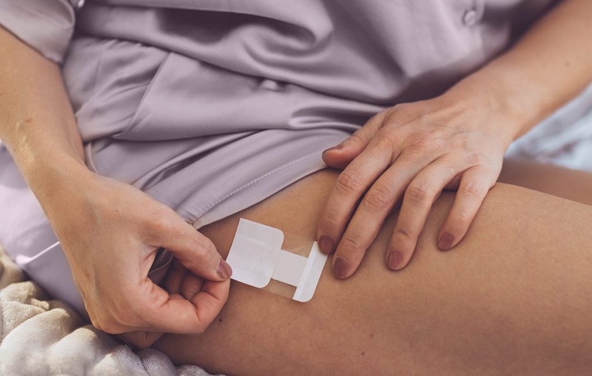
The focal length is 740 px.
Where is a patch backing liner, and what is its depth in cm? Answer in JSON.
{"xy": [276, 260], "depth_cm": 52.3}
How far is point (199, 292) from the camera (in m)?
0.521
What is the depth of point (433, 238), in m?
0.508
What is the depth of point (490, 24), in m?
0.622
